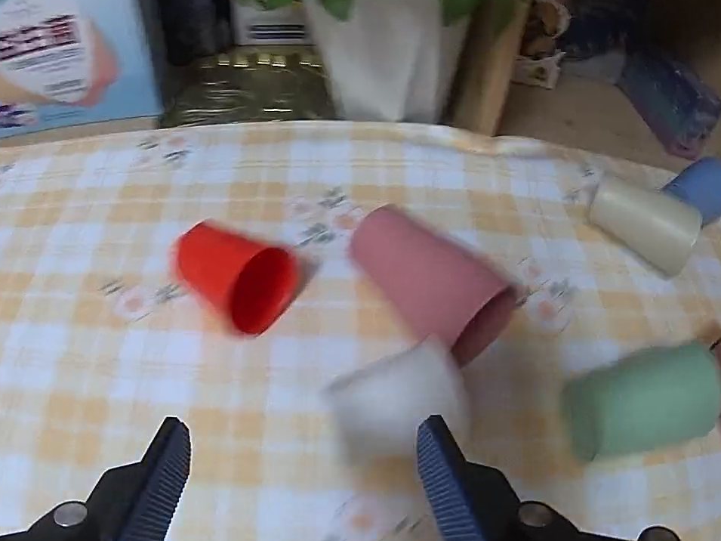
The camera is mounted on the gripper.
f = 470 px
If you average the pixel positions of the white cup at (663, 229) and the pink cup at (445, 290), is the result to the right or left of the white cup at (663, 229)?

Left.

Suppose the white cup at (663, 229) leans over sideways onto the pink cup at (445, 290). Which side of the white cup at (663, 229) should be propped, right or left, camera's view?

Left.

